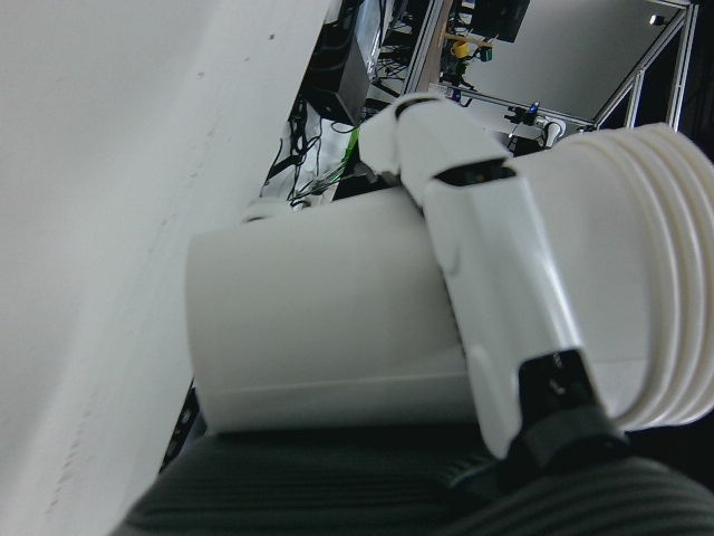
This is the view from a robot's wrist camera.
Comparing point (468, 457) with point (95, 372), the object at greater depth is point (95, 372).
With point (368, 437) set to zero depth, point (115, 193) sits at 14.1 centimeters.
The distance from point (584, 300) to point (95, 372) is 25.5 centimeters.
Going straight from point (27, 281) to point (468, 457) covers 19.3 centimeters.
